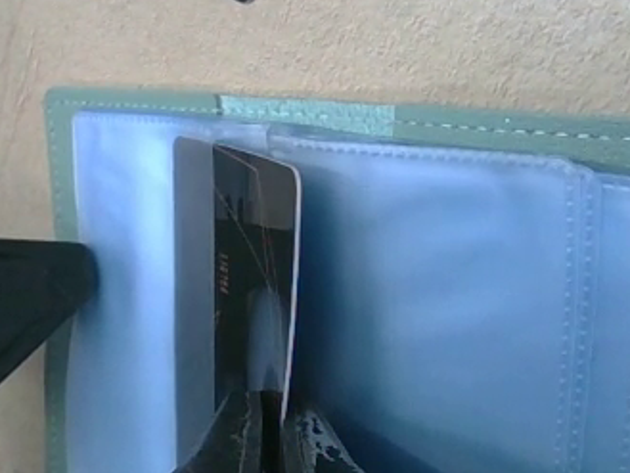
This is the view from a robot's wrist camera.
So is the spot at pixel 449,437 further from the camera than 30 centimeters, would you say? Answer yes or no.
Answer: No.
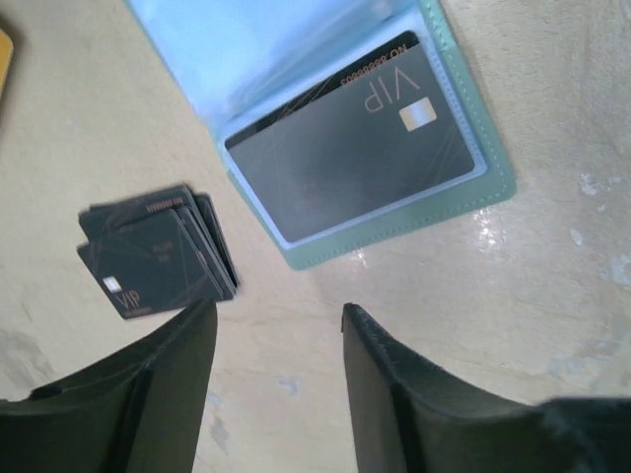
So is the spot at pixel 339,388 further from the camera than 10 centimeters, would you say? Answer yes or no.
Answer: Yes.
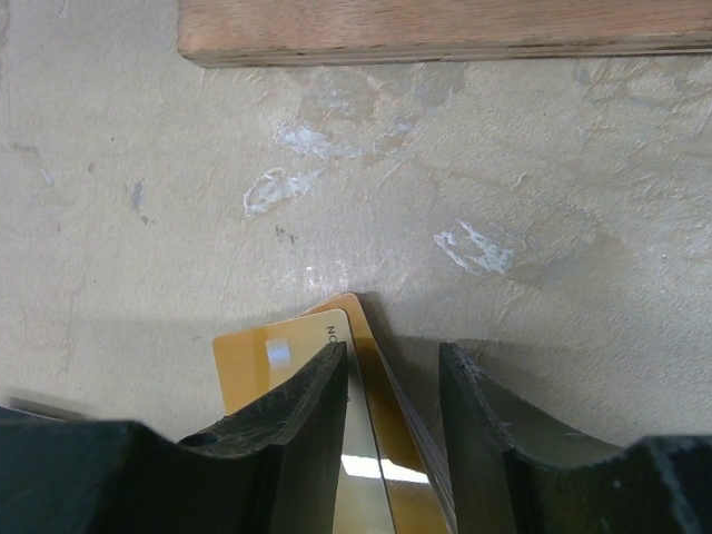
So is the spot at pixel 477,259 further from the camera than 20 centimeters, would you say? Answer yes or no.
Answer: No.
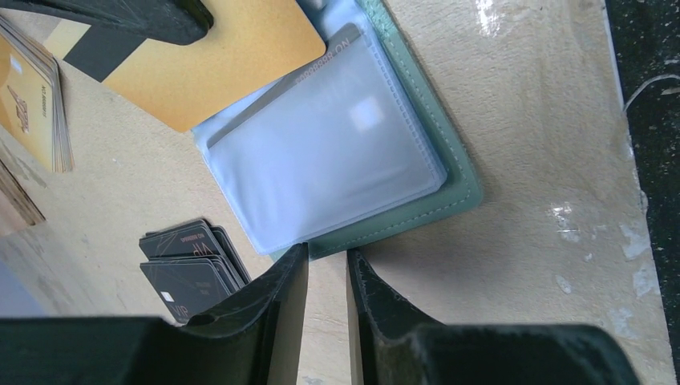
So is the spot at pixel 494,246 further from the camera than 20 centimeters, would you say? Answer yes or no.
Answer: No.
